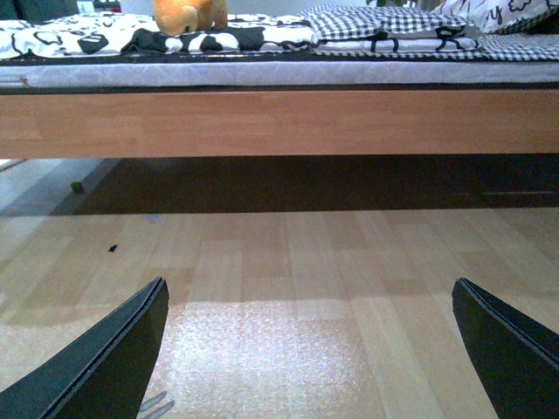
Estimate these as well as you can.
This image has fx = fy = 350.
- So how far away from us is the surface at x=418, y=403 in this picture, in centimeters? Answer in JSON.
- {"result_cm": 61.0}
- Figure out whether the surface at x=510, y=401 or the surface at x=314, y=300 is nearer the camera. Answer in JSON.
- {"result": "surface at x=510, y=401"}
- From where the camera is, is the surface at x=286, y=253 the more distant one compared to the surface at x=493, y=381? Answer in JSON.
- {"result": true}
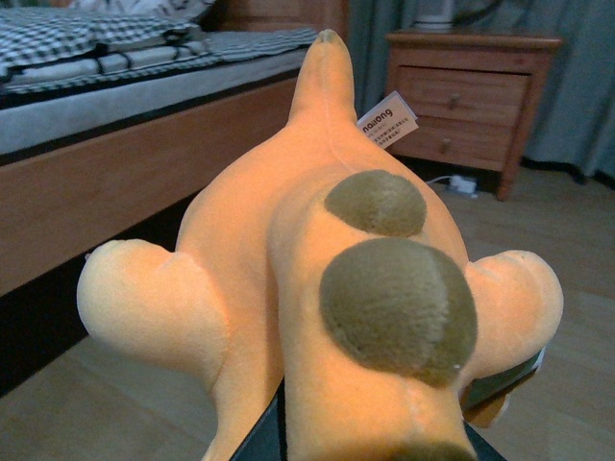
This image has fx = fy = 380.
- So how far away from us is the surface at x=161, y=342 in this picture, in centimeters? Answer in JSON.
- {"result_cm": 11.6}
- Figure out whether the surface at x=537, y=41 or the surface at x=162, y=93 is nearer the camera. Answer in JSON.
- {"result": "surface at x=162, y=93"}
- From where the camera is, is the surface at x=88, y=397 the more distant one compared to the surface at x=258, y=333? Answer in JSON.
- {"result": true}
